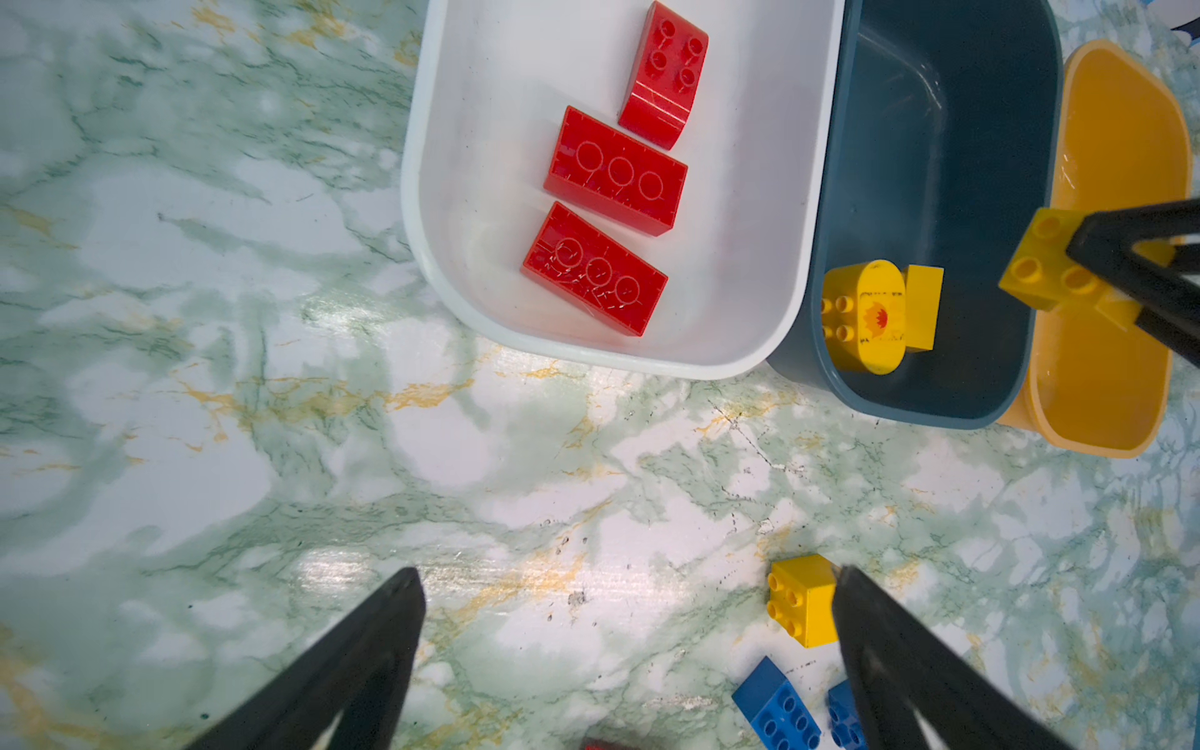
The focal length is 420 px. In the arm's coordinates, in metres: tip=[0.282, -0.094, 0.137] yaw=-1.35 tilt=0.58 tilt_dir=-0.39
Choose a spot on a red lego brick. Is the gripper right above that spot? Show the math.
Red lego brick: at (610, 173)
Spot straight below the gripper: (530, 455)
Gap right in the picture ≈ 0.034 m
Gap up in the picture ≈ 0.131 m
Picture right, in the arm's axes = (cos(yaw), sin(yaw)) = (cos(-1.35), sin(-1.35)) = (0.219, -0.976)
Picture up, in the arm's axes = (-sin(yaw), cos(yaw)) = (0.976, 0.219)
Move = gap right * picture right + gap up * picture up = 0.034 * (0.219, -0.976) + 0.131 * (0.976, 0.219) = (0.135, -0.004) m
Goal = tip + move = (0.282, -0.094) + (0.135, -0.004) = (0.417, -0.098) m
Length of the move = sqrt(0.135^2 + (-0.004)^2) = 0.135 m
Lined up (within 0.02 m)? 0.135 >= 0.02, so no
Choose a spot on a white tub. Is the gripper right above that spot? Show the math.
White tub: at (514, 58)
Spot straight below the gripper: (530, 455)
Gap right in the picture ≈ -0.009 m
Gap up in the picture ≈ 0.182 m
Picture right, in the arm's axes = (cos(yaw), sin(yaw)) = (cos(-1.35), sin(-1.35)) = (0.219, -0.976)
Picture up, in the arm's axes = (-sin(yaw), cos(yaw)) = (0.976, 0.219)
Move = gap right * picture right + gap up * picture up = -0.009 * (0.219, -0.976) + 0.182 * (0.976, 0.219) = (0.176, 0.049) m
Goal = tip + move = (0.282, -0.094) + (0.176, 0.049) = (0.458, -0.045) m
Length of the move = sqrt(0.176^2 + 0.049^2) = 0.183 m
Lined up (within 0.02 m)? 0.183 >= 0.02, so no
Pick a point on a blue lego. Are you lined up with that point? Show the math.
Blue lego: at (769, 701)
Spot straight below the gripper: (530, 455)
Gap right in the picture ≈ 0.133 m
Gap up in the picture ≈ -0.142 m
Picture right, in the arm's axes = (cos(yaw), sin(yaw)) = (cos(-1.35), sin(-1.35)) = (0.219, -0.976)
Picture up, in the arm's axes = (-sin(yaw), cos(yaw)) = (0.976, 0.219)
Move = gap right * picture right + gap up * picture up = 0.133 * (0.219, -0.976) + (-0.142) * (0.976, 0.219) = (-0.109, -0.161) m
Goal = tip + move = (0.282, -0.094) + (-0.109, -0.161) = (0.173, -0.255) m
Length of the move = sqrt((-0.109)^2 + (-0.161)^2) = 0.194 m
Lined up (within 0.02 m)? 0.194 >= 0.02, so no
